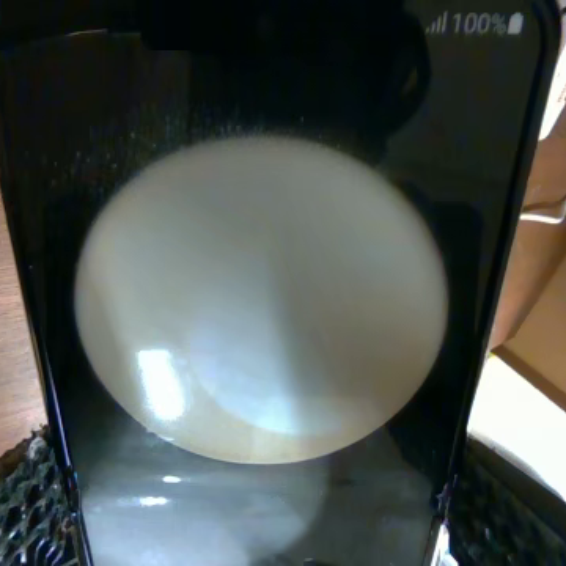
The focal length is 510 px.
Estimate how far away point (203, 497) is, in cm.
9.0
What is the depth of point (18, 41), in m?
0.061
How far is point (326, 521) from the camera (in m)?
0.093
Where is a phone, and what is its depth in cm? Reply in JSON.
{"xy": [403, 80], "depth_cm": 6.3}
